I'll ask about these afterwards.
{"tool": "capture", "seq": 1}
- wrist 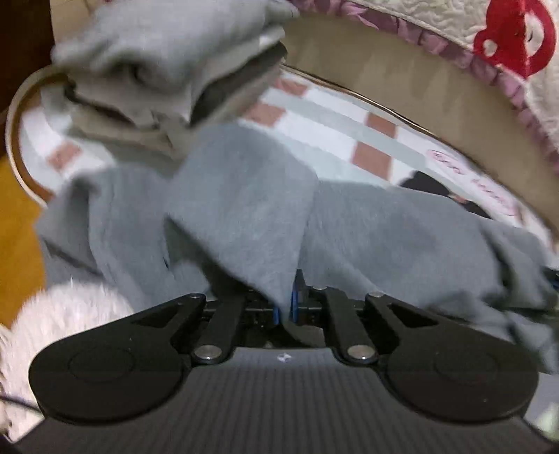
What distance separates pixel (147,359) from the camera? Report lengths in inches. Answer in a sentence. The camera sees pixel (147,359) at a depth of 2.1 inches.
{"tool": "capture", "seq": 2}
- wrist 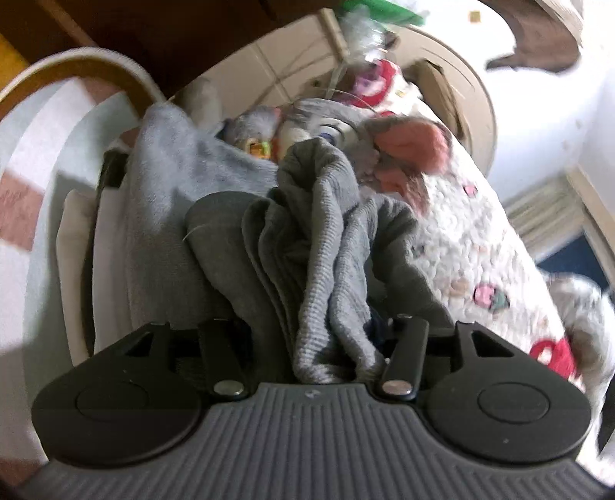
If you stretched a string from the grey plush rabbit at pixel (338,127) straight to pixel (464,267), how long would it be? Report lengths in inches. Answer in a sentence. Going straight from the grey plush rabbit at pixel (338,127) to pixel (464,267) covers 14.6 inches.
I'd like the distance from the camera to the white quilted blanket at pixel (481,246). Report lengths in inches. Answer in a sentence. The depth of the white quilted blanket at pixel (481,246) is 21.6 inches.
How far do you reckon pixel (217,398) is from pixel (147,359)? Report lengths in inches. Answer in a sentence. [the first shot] The real-world distance between pixel (217,398) and pixel (147,359) is approximately 0.9 inches.
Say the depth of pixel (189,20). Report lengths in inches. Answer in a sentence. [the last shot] From where the picture was taken, pixel (189,20) is about 11.0 inches away.
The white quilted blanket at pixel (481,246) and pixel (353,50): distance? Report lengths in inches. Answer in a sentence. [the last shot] From the white quilted blanket at pixel (481,246) to pixel (353,50) it is 20.4 inches.
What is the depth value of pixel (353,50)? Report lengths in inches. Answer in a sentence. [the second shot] The estimated depth of pixel (353,50) from the camera is 20.9 inches.
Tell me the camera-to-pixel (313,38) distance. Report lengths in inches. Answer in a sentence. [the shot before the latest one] Along the camera's viewing axis, pixel (313,38) is 19.8 inches out.
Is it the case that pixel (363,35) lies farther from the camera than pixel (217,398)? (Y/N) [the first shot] Y
